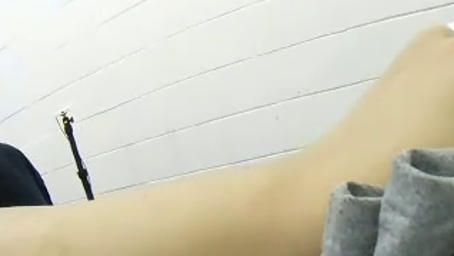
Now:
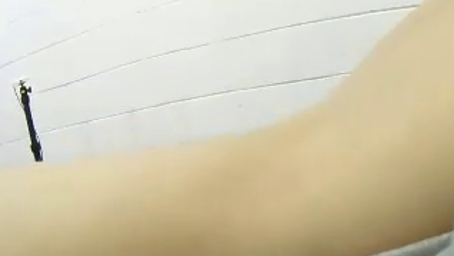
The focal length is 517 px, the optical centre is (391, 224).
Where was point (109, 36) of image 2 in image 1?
[144, 61]
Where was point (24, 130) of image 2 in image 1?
[70, 158]
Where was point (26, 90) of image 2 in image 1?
[68, 120]
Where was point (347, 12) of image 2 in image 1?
[371, 19]
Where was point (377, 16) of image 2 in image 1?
[401, 21]
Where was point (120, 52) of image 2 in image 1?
[157, 75]
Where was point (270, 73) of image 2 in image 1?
[303, 84]
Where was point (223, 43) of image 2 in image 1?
[255, 59]
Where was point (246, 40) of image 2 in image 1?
[277, 55]
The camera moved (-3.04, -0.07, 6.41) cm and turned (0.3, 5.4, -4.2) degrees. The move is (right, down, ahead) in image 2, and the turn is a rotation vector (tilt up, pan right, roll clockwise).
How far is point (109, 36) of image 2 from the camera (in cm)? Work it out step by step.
In image 1: (144, 61)
Lens distortion: too large to triangulate
Estimated depth: about 177.6 cm
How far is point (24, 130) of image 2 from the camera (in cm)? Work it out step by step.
In image 1: (70, 158)
Lens distortion: too large to triangulate
Estimated depth: about 201.7 cm
